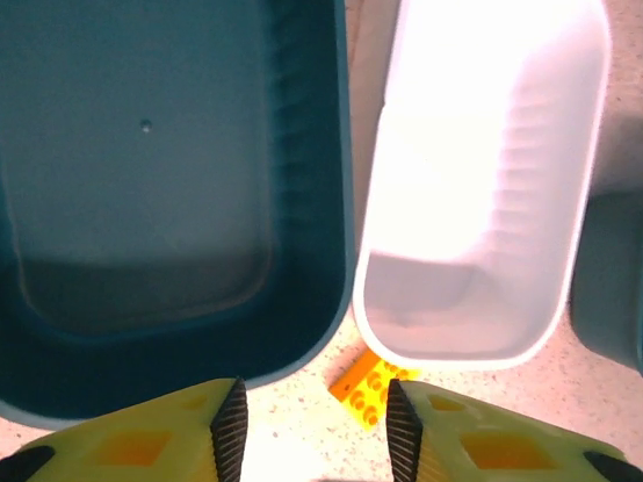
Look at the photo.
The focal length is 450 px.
I need to know: is the spot at pixel <607, 236> nearer the camera than the spot at pixel <411, 122> is? Answer yes or no. No
Measured from the camera, is the spot at pixel <395, 383> farther than the spot at pixel <377, 311>? Answer yes or no. No
Order the white tray located at <485, 191> and the spot at pixel <139, 208> by distance to the camera: which is closest? Reply in plain English. That's the spot at pixel <139, 208>.
what is distance of the spot at pixel <434, 156> to the camera
Reply in plain English. Depth: 12.3 inches.
Work out how far the spot at pixel <153, 261> is from the camera's viewpoint. Reply in plain English. The spot at pixel <153, 261> sits about 9.2 inches away.
